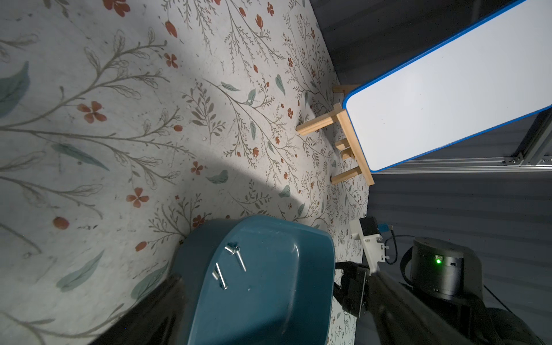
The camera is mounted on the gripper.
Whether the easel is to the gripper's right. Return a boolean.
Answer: true
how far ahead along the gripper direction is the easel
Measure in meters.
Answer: Moving straight along its axis, the tool tip reaches the level of the easel after 0.279 m.
